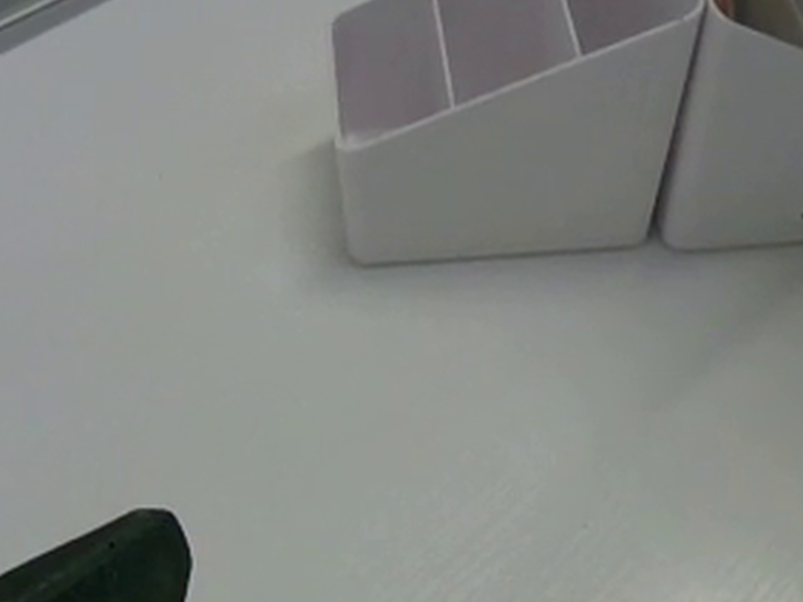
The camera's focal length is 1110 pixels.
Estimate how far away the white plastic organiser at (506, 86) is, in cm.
47.5
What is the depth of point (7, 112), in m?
0.55
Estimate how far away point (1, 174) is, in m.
0.52
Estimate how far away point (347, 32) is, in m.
0.49
